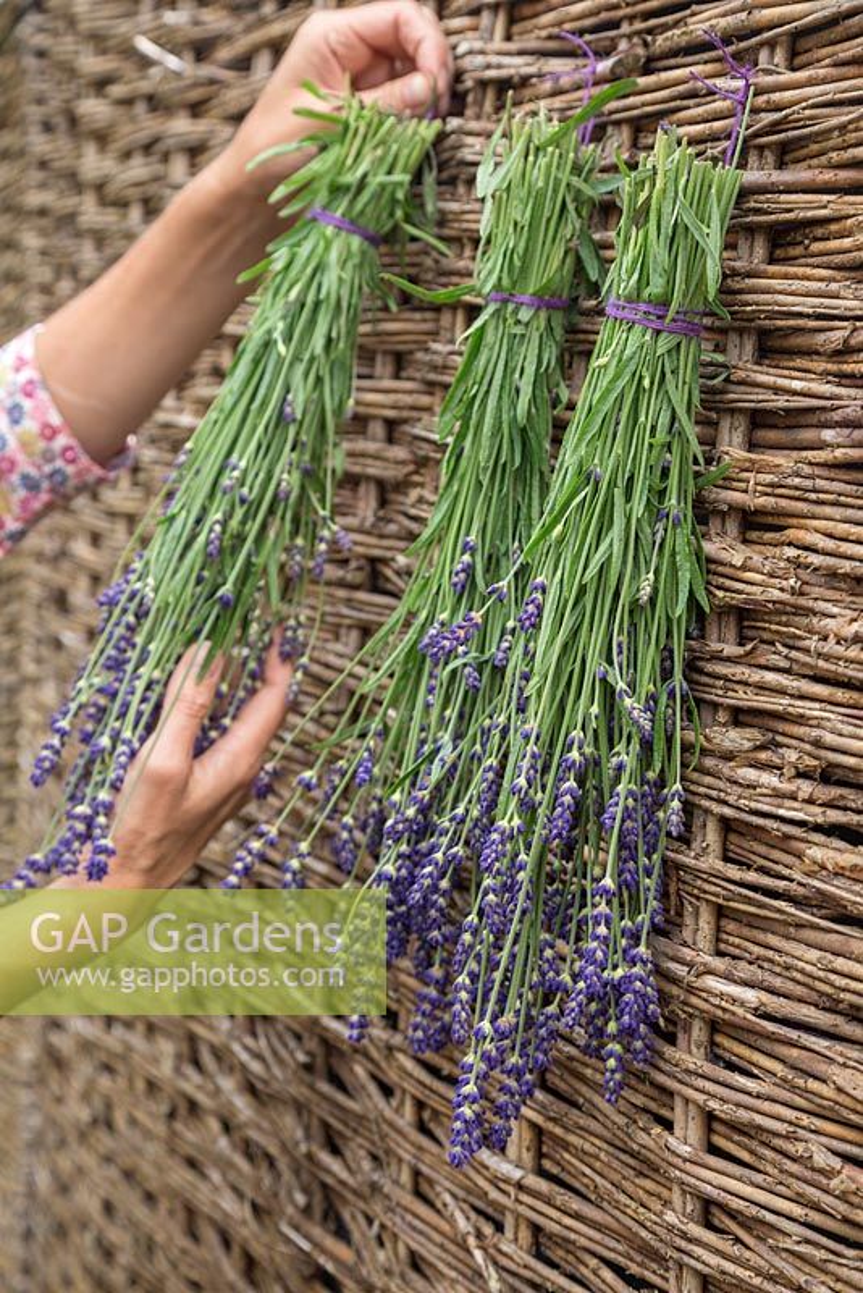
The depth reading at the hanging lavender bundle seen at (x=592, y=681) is 84.1 centimetres.
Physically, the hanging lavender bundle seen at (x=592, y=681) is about 44.0 centimetres in length.
